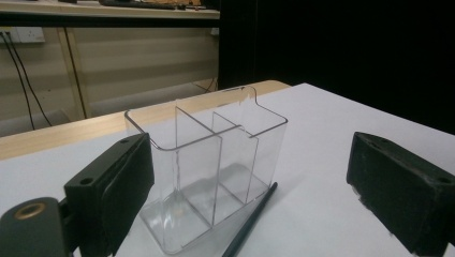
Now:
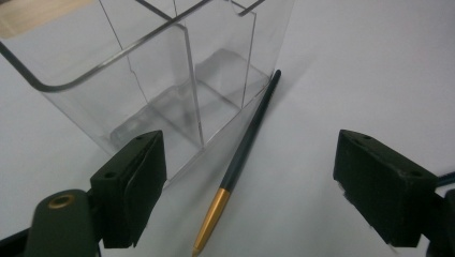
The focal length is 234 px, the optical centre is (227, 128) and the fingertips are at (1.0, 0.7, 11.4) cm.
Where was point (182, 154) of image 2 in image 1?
[197, 229]
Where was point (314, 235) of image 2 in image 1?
out of view
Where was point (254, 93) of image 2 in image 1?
[255, 196]
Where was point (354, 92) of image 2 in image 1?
[334, 204]
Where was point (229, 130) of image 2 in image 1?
[234, 218]
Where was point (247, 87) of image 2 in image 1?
[250, 190]
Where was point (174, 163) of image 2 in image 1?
[188, 235]
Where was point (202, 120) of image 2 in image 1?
[216, 206]
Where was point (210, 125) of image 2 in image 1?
[221, 212]
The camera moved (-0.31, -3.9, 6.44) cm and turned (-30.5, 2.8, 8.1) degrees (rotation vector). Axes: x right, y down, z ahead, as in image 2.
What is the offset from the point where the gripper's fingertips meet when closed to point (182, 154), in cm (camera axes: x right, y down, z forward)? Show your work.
Same point in image 1: (197, 229)
Lens distortion: small
With the camera's turn undone = (197, 229) rotated by (30.5, -2.8, -8.1) degrees = (193, 103)
Shift in y = 103 − 154 = -51 px
Pixels from centre = 103 − 128 = -25 px
Depth = (focal length × move down − pixels from centre × move ahead) / shift = (234 × (-3.9) − (-25) × 6.44) / (-51) = (-912.6 − (-161)) / (-51) = -751.6 / (-51) = 14.7 cm
Right of the camera = (x − centre x) × depth / focal length = (182 − 227) × 14.7 / 234 = -2.8 cm
Down from the camera = (y − centre y) × depth / focal length = (154 − 128) × 14.7 / 234 = 1.6 cm
From the fingertips = (right, down, depth) − fingertips = (-2.8, 1.6, 14.7) − (1.0, 0.7, 11.4) = (-3.8, 0.9, 3.3) cm
Would the fingertips close on that exact spot? no
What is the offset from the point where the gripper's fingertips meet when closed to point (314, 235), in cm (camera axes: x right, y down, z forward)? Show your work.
Same point in image 1: out of view, so can't triangulate
Estimated depth ≈ 13.5 cm
Right of the camera = (x − centre x) × depth / focal length = (314 − 227) × 13.5 / 234 = 5.0 cm
Down from the camera = (y − centre y) × depth / focal length = (235 − 128) × 13.5 / 234 = 6.2 cm
From the fingertips = (right, down, depth) − fingertips = (5.0, 6.2, 13.5) − (1.0, 0.7, 11.4) = (4.0, 5.5, 2.1) cm
Would the fingertips close on that exact spot? no
